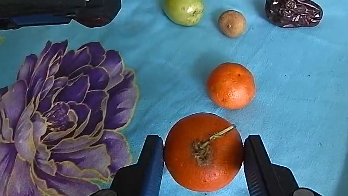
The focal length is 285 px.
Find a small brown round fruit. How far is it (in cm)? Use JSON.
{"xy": [230, 24], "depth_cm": 25.8}
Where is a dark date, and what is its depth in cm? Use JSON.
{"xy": [294, 9], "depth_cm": 25.1}
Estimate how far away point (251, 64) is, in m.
0.242
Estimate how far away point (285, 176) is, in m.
0.086
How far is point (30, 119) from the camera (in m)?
0.217
